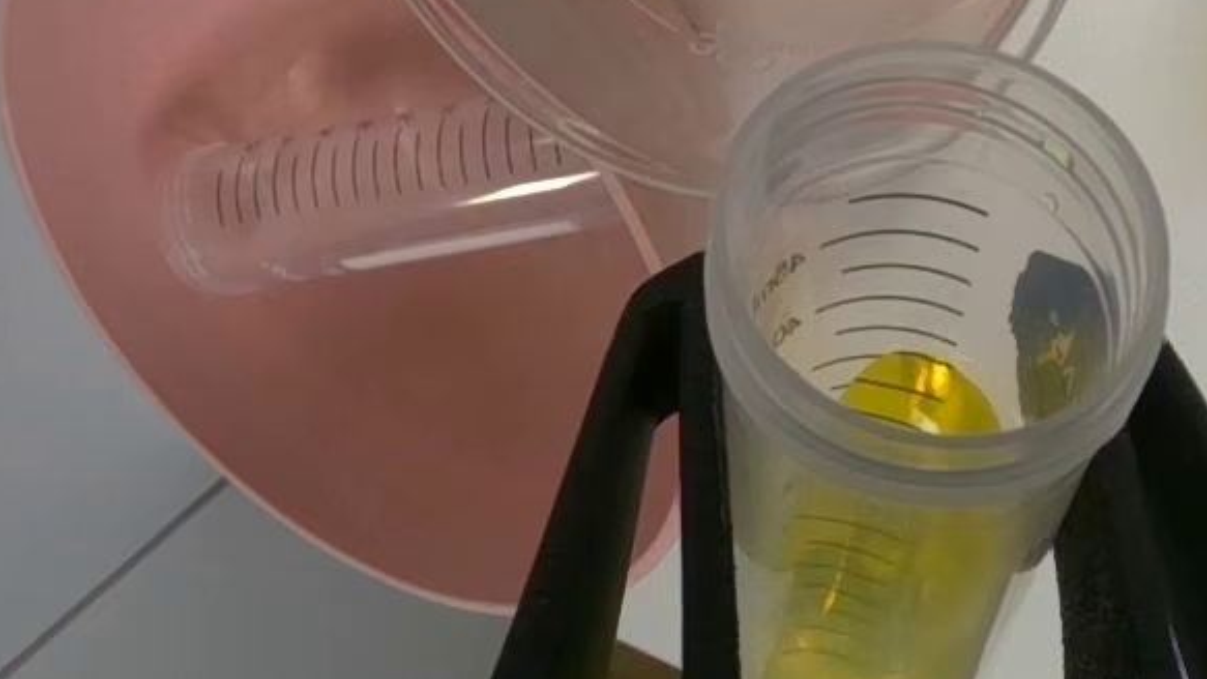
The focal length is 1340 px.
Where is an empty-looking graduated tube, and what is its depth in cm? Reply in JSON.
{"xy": [336, 197], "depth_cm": 25.5}
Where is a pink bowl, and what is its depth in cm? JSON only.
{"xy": [373, 390], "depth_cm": 29.8}
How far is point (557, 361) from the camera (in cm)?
29.8
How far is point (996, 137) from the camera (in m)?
0.112
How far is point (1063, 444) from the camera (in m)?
0.097
